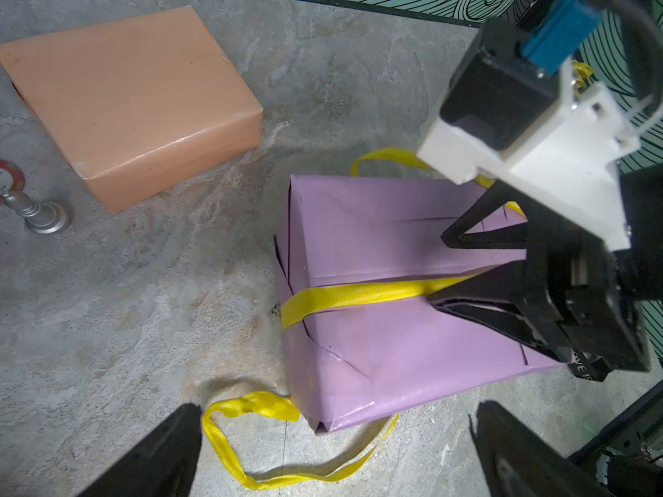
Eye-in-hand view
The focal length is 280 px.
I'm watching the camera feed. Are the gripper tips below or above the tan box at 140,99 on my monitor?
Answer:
In the image, the gripper tips are below the tan box at 140,99.
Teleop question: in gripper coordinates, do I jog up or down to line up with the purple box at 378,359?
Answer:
Move the gripper down.
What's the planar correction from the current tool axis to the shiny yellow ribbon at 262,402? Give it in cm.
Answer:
Move 7.0 cm left and 14.2 cm down.
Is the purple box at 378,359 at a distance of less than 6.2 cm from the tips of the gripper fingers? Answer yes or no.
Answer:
No
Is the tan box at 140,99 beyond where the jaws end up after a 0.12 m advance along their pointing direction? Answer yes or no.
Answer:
Yes
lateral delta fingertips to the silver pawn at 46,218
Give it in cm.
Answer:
Close to 24.7 cm left.
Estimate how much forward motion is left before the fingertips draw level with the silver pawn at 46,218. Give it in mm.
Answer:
About 161 mm along the axis.
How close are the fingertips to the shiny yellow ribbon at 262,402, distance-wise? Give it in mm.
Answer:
My estimate: 192 mm.
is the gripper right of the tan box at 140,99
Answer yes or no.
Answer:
Yes
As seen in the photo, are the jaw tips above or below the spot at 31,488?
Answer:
In the photo, the jaw tips are above the spot at 31,488.
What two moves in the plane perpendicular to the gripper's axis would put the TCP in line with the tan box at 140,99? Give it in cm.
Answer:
It's 17.4 cm left and 9.2 cm up.
